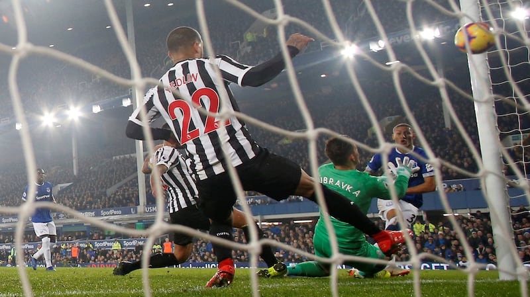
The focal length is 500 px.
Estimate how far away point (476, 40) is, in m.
3.027
